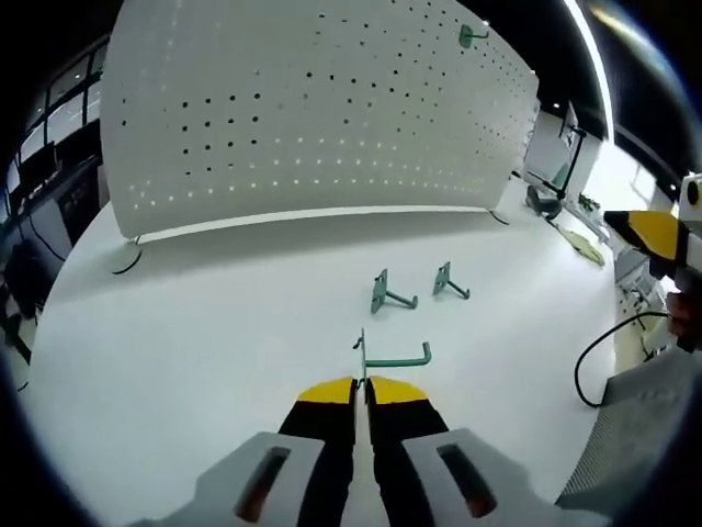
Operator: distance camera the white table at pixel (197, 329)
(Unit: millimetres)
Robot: 146
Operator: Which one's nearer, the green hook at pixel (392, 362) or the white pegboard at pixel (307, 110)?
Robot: green hook
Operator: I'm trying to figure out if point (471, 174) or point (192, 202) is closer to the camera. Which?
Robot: point (192, 202)
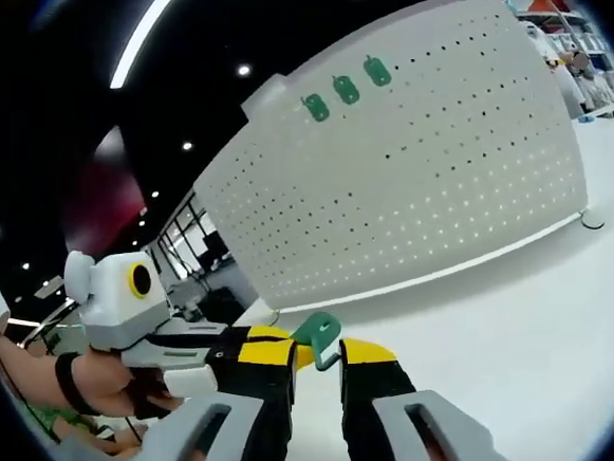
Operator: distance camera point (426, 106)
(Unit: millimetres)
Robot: 225
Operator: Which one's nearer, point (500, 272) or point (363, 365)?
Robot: point (363, 365)
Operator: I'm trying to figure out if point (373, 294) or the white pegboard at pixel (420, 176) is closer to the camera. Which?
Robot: white pegboard at pixel (420, 176)
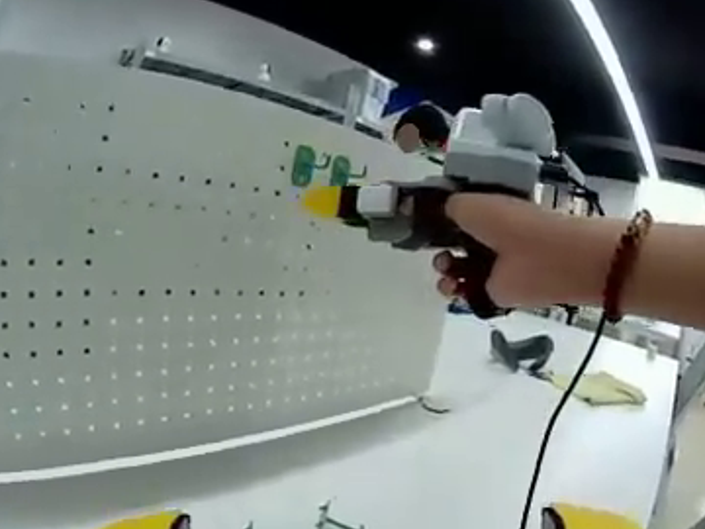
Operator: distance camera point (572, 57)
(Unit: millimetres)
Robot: 3073
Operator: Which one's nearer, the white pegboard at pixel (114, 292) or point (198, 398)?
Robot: white pegboard at pixel (114, 292)
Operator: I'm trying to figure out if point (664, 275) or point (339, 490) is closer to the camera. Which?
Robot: point (664, 275)
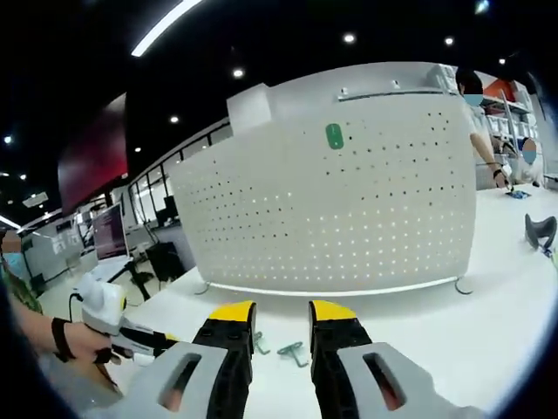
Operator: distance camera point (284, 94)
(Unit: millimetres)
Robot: 2487
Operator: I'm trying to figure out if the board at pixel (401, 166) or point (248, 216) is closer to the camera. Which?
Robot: board at pixel (401, 166)
